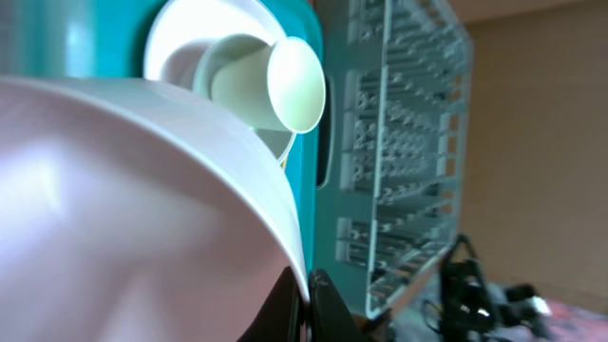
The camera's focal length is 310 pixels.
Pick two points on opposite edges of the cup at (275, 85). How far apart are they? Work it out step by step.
Physical span ≈ 10.3 cm
Edges: (211, 85), (324, 85)
Span in the image = 324 - 211 = 113 px
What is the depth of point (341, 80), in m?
0.400
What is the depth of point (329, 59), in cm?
40.8
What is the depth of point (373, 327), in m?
0.646
